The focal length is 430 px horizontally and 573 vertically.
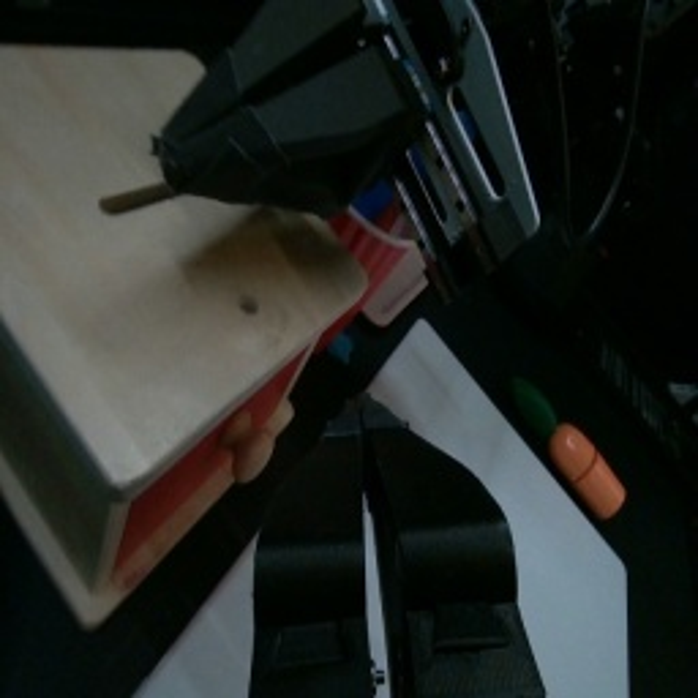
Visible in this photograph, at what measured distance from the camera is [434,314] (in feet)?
1.164
